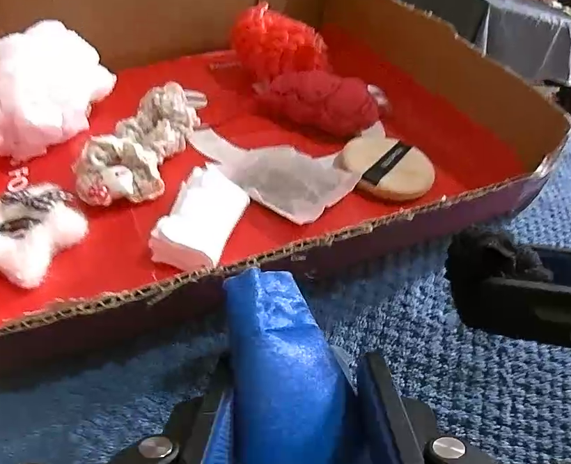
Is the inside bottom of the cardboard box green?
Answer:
No, the inside bottom of the box is red.
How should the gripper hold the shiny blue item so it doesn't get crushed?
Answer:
Gently, with a light squeeze.
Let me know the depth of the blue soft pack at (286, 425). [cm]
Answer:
9.5
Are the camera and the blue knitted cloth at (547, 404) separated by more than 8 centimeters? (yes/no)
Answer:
Yes
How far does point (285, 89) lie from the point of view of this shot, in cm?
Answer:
26.3
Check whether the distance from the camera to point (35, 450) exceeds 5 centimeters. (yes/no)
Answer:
Yes
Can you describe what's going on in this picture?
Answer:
A gripper is near a shiny blue item just in front of a shallow cardboard box with a red interior. The box holds an assortment of small soft things, including fluffy white and red bundles, a folded white piece and a round beige pad with a black band. It all sits on a textured blue fabric.
